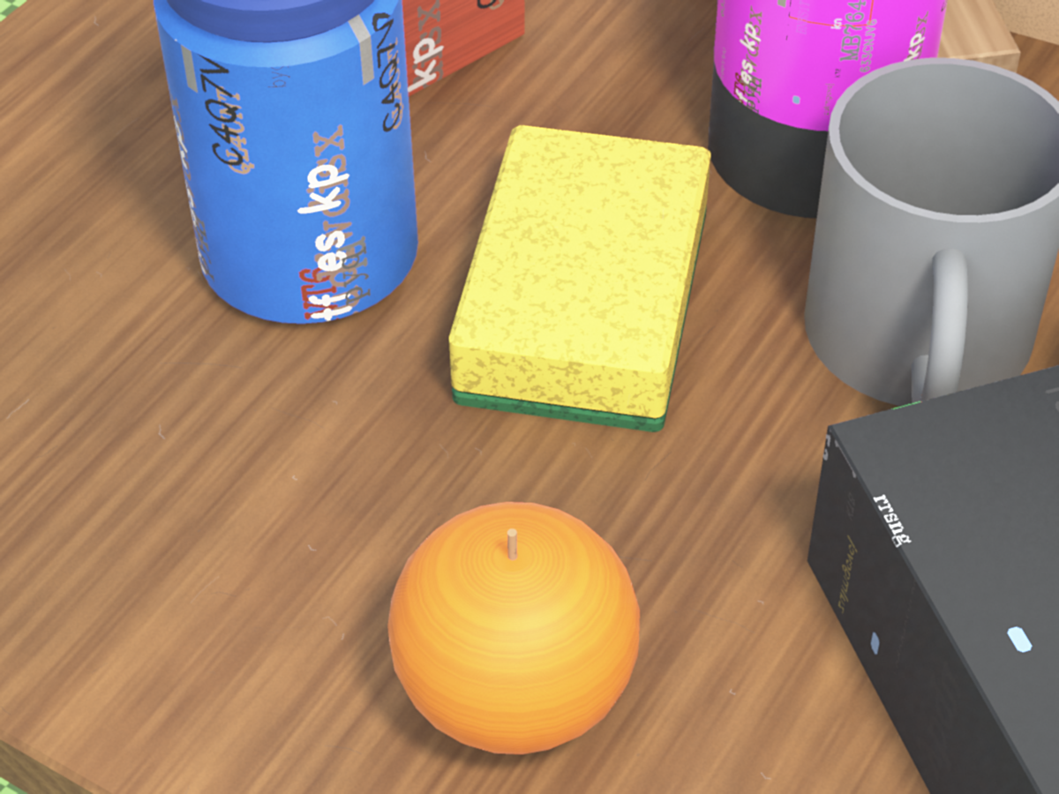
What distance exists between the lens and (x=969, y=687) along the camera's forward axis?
20.09 inches

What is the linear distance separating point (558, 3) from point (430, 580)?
0.33 metres

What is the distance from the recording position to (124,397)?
657mm

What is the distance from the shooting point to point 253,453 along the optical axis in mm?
641

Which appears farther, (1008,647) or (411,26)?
(411,26)

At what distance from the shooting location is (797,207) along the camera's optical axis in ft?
2.32

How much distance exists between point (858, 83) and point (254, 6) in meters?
0.19

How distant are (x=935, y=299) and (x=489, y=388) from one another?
0.14m

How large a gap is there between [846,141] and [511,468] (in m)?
0.15

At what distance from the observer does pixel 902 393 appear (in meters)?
0.65

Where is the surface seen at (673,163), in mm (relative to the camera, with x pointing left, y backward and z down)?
(-48, -684, -78)

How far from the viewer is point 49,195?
28.41 inches

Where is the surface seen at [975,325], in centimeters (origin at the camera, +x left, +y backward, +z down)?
(-13.6, -62.3, -2.2)

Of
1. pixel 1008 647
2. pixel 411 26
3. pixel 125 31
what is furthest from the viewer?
pixel 125 31

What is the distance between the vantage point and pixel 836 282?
0.64 meters

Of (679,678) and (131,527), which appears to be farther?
(131,527)

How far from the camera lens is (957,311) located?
58.4 cm

